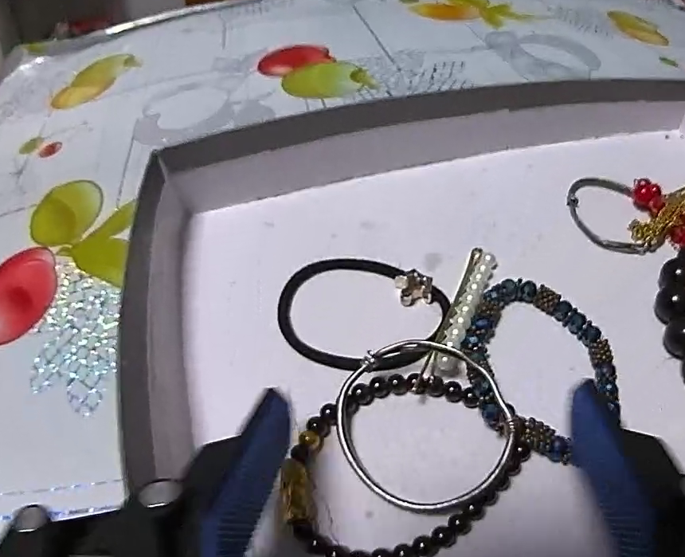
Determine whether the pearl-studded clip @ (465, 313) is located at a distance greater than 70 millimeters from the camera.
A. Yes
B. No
A
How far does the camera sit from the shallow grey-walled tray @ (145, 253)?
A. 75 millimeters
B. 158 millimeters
B
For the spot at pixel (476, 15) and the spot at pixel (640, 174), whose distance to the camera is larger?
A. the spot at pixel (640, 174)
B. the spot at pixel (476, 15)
B
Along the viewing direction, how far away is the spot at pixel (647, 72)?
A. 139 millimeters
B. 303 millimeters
B
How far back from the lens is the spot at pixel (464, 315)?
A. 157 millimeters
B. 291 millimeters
A
